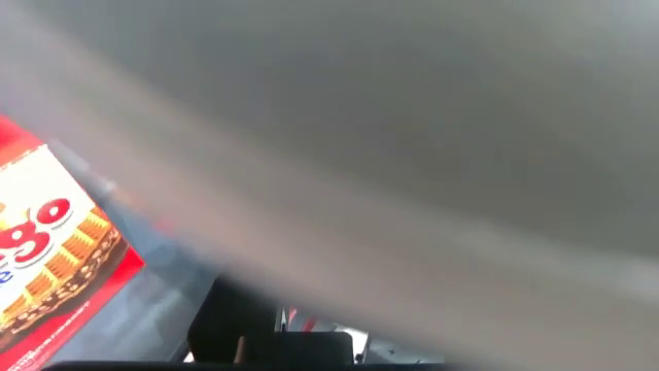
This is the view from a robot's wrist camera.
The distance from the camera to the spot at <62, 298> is 0.189 meters.
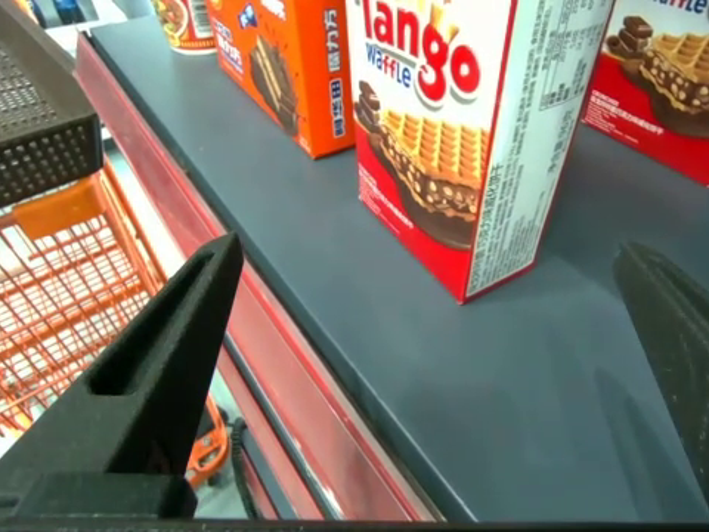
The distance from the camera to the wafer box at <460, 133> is 0.194 meters.
